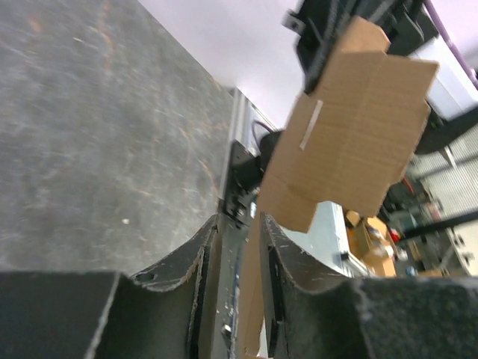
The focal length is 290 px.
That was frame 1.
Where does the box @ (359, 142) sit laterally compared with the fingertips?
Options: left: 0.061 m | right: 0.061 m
right: 0.061 m
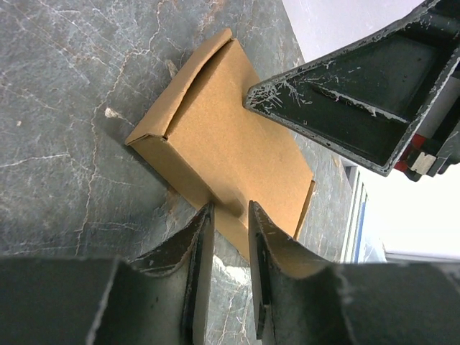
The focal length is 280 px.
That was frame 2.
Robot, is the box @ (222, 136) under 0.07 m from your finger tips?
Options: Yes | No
Yes
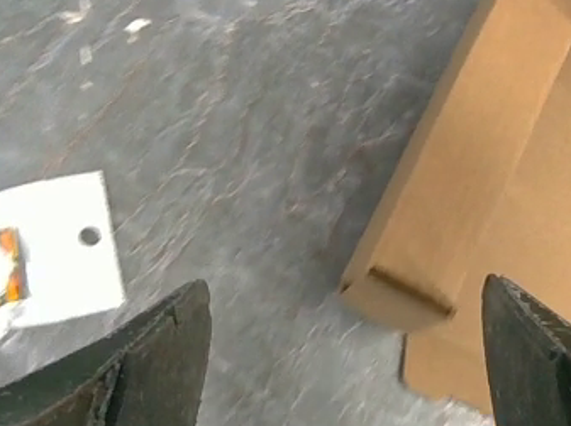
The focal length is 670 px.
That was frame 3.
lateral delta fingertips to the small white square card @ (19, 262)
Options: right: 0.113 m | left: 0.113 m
left: 0.113 m
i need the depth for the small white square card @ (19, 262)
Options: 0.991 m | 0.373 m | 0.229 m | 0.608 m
0.229 m
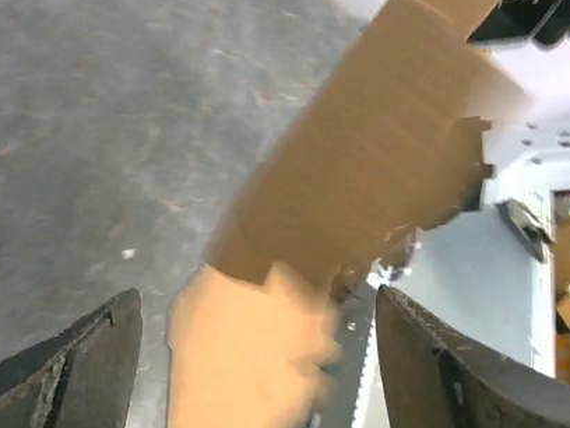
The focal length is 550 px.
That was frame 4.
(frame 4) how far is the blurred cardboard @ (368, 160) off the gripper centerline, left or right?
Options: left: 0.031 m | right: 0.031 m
right: 0.031 m
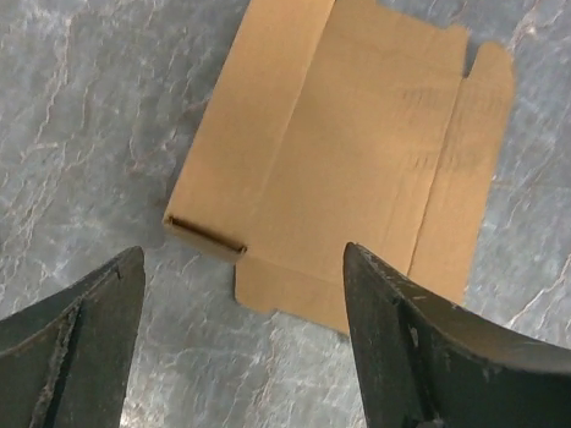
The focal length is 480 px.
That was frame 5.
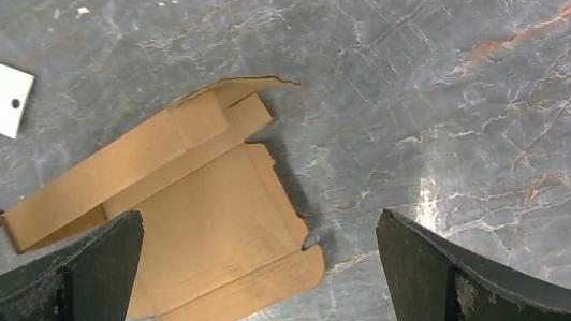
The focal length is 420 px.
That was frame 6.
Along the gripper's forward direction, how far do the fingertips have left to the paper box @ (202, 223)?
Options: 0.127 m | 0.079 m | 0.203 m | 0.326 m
0.079 m
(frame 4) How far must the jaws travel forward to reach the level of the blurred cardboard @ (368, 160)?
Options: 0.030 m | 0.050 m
0.030 m
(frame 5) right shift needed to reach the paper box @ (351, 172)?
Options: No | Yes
Yes
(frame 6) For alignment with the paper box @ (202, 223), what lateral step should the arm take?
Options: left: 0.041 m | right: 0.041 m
left: 0.041 m
